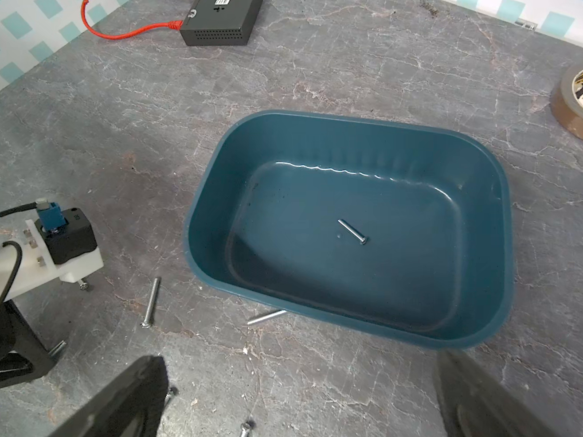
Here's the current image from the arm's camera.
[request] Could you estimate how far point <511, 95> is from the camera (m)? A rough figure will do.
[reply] 0.33 m
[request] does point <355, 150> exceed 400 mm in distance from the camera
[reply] no
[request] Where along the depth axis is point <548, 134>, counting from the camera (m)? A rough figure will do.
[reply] 0.31 m
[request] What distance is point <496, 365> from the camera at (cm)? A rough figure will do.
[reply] 23 cm
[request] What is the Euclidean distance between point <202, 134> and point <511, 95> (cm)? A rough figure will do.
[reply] 37 cm
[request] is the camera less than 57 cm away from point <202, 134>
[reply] yes
